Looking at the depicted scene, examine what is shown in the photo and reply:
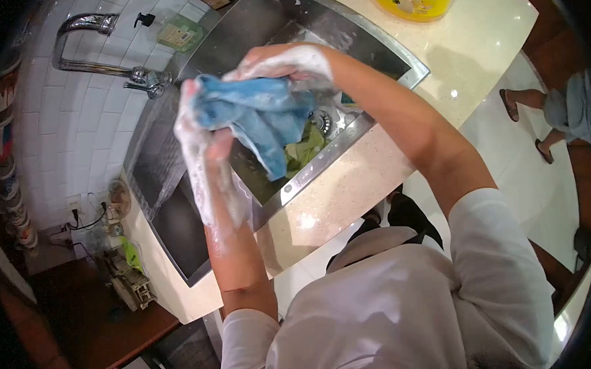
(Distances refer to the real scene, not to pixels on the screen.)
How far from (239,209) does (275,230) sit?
0.112 metres

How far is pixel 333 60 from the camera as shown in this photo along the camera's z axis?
0.656 ft

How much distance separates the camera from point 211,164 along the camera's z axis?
25.1 cm

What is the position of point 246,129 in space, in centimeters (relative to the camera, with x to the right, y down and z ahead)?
(-7.0, -8.0, 28.6)

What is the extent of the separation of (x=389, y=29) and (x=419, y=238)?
38.7cm

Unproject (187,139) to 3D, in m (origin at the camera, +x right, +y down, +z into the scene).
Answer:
(-0.133, -0.056, 0.224)

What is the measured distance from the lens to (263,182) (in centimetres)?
52.6

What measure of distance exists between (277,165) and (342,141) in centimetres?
11.8

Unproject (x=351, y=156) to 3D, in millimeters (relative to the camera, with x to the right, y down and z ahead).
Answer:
(87, -44, 312)

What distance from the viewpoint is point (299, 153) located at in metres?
0.488

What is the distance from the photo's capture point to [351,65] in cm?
19.6

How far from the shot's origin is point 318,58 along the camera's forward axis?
0.200 metres

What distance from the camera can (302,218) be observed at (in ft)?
1.168

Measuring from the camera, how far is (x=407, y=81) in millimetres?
258

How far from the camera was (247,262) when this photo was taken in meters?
0.282

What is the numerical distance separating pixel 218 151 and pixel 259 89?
9.6cm
